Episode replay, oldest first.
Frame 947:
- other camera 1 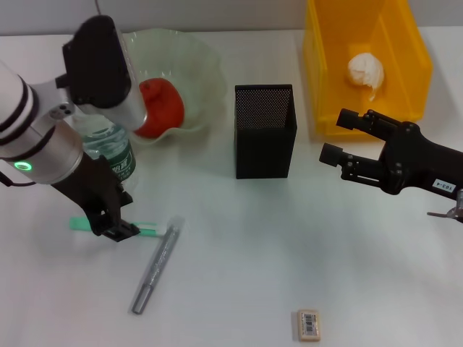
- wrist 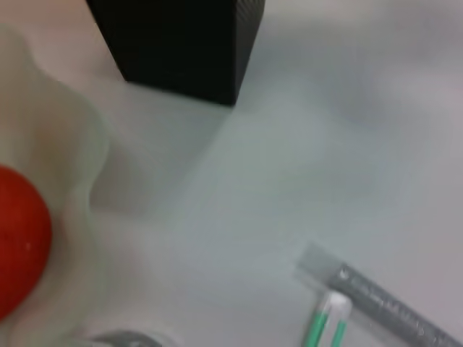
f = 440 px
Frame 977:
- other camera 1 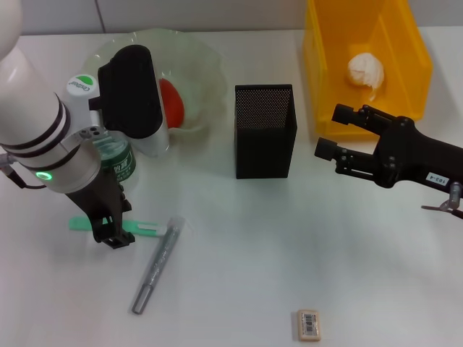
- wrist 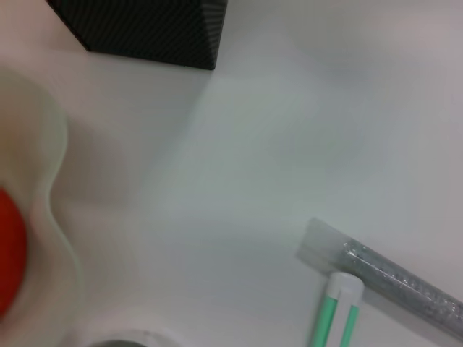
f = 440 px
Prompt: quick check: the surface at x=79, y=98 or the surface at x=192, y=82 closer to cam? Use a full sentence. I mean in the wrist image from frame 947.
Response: Comparing the surface at x=79, y=98 with the surface at x=192, y=82, the nearer to the camera is the surface at x=79, y=98.

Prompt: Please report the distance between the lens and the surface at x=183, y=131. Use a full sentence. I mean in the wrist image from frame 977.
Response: The range from the camera to the surface at x=183, y=131 is 230 millimeters.

